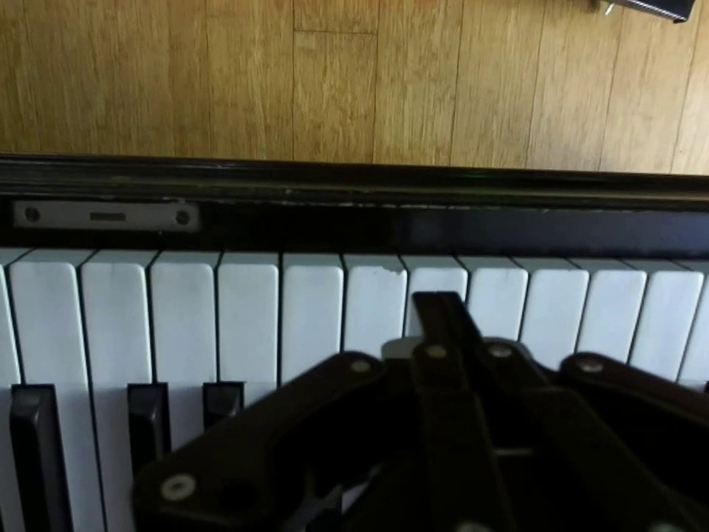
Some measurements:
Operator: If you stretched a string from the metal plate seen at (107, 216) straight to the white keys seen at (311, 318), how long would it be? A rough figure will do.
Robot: Approximately 0.09 metres.
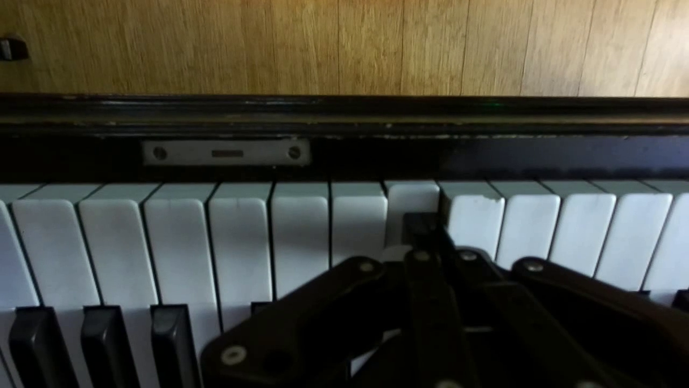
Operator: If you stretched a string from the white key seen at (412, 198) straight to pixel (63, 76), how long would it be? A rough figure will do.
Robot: Approximately 0.90 metres.
